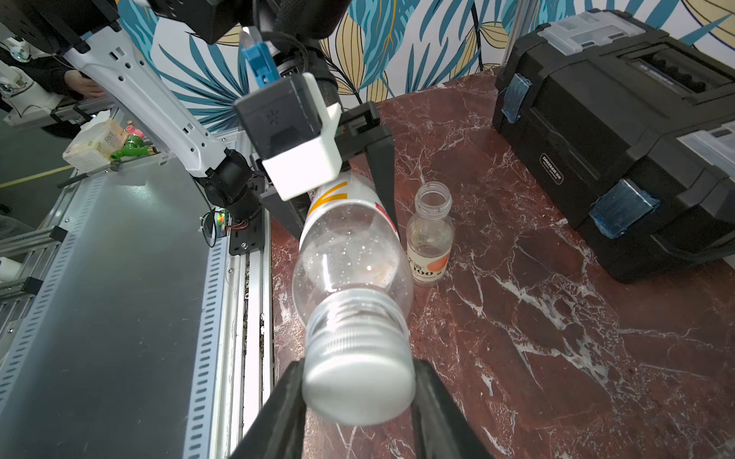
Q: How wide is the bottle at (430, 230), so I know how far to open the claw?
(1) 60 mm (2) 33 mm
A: (1)
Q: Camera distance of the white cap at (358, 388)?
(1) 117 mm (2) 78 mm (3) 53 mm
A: (2)
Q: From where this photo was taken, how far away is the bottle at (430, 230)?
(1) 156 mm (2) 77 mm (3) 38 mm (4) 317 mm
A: (4)
